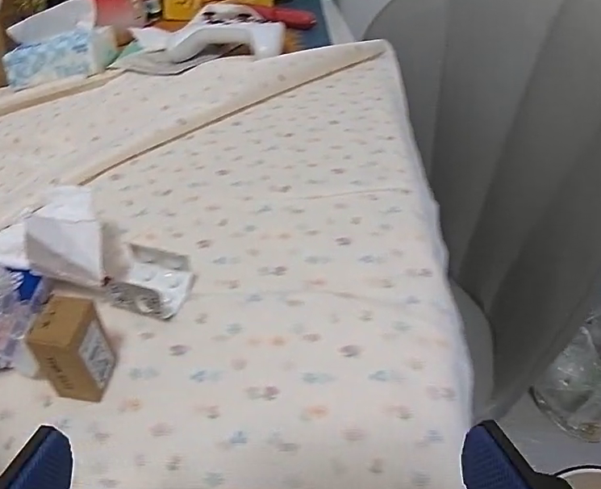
> How far back from the lens is point <132, 344>? Tell me briefly.
Its depth is about 255 millimetres.
> At what distance from the camera does point <248, 358> appear? Tell me briefly.
248 millimetres.
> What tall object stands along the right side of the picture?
It is a grey, ribbed, curved panel that looks like a chair back or a partition.
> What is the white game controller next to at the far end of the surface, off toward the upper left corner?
It is near a light blue and white tissue pack.
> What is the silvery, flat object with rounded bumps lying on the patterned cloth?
It is a blister pack, the kind used for pills.
> How much more remote from the camera is point <310, 24> than the point seen at <281, 246>? Tell me briefly.
Around 388 millimetres, I think.
